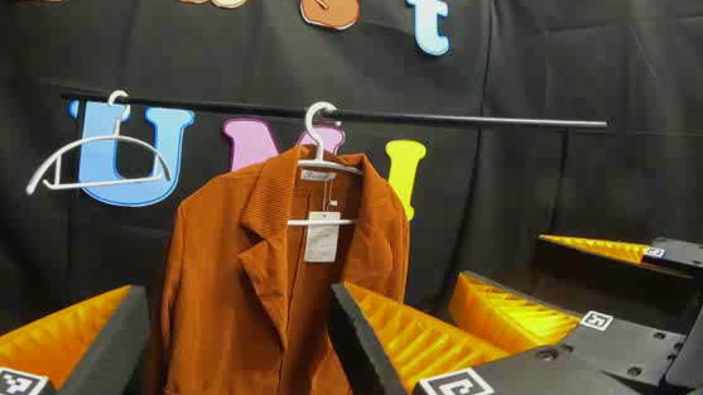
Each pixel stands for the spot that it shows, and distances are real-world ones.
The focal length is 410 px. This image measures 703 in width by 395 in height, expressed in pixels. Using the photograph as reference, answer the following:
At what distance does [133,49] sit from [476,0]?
4.091ft

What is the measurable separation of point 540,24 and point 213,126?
106.2cm

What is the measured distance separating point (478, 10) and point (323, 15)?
65.7cm

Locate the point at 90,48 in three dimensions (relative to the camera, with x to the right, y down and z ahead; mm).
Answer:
(-668, -417, 810)

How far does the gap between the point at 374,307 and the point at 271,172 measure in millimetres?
415

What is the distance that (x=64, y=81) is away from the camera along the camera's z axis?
79.7 cm

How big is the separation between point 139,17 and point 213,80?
29.2 centimetres

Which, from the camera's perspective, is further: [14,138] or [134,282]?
[134,282]

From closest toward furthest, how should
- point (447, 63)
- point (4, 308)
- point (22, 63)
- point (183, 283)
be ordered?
point (183, 283), point (22, 63), point (4, 308), point (447, 63)

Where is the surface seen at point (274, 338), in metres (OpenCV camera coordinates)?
(-0.107, 0.267, 0.621)

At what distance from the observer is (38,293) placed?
87.9 centimetres

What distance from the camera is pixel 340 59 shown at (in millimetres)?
1149

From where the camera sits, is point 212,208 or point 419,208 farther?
point 419,208

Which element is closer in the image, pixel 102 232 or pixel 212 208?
pixel 212 208

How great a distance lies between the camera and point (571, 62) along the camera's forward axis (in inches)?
40.66

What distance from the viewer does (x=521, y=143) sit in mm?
1328

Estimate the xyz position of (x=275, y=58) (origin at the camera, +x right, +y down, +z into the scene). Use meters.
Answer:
(-0.207, -0.444, 1.062)

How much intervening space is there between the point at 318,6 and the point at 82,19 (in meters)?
0.70

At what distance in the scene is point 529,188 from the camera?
1321 mm

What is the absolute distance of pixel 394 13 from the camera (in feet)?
3.95

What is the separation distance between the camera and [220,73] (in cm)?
99.5

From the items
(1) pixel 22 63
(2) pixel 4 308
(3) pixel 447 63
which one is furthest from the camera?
(3) pixel 447 63

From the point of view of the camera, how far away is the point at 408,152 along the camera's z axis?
1305mm
